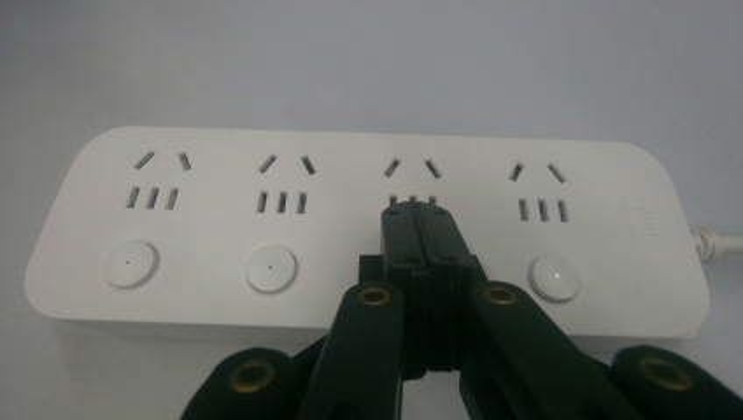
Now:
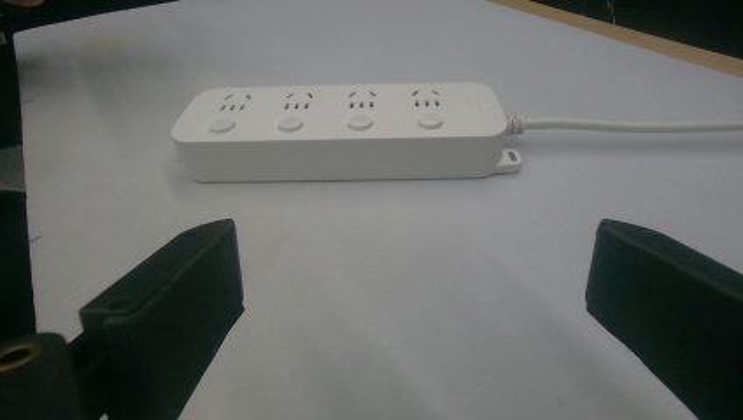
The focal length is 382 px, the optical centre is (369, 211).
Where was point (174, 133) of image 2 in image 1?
[32, 291]
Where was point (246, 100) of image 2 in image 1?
[180, 174]
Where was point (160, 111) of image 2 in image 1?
[38, 122]
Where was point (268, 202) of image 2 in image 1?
hidden
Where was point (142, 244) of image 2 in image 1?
out of view
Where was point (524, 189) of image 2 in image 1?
hidden
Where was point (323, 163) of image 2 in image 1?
hidden
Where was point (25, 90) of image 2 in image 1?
out of view
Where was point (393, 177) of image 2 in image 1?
hidden
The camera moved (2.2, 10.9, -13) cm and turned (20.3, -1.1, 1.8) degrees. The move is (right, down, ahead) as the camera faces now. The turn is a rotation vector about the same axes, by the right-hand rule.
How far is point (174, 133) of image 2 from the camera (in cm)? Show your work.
Same point in image 1: (32, 291)
Lens distortion: small
Corrected for the turn = (32, 291) rotated by (-20.3, 1.1, -1.8) degrees = (-2, 461)
Shift in y = 461 - 133 = 328 px
Pixels from centre = 461 - 211 = 250 px
Depth = (focal length * move down - pixels from centre * move ahead) / shift = (382 * 10.9 - 250 * (-13)) / 328 = (4163.8 - (-3250)) / 328 = 7413.8 / 328 = 22.6 cm
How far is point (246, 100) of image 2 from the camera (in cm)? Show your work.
Same point in image 1: (180, 174)
Lens distortion: small
Corrected for the turn = (180, 174) rotated by (-20.3, 1.1, -1.8) degrees = (184, 318)
Shift in y = 318 - 100 = 218 px
Pixels from centre = 318 - 211 = 107 px
Depth = (focal length * move down - pixels from centre * move ahead) / shift = (382 * 10.9 - 107 * (-13)) / 218 = (4163.8 - (-1391)) / 218 = 5554.8 / 218 = 25.5 cm
